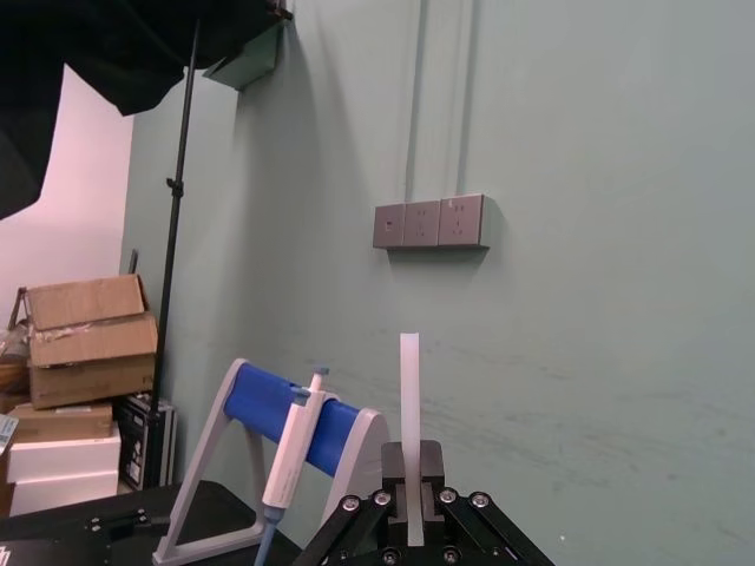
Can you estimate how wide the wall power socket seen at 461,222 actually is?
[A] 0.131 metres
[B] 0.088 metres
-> B
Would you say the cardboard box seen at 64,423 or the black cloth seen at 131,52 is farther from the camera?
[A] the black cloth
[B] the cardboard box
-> B
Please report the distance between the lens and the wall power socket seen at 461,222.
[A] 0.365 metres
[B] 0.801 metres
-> B
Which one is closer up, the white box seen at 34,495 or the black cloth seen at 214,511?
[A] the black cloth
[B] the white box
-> A
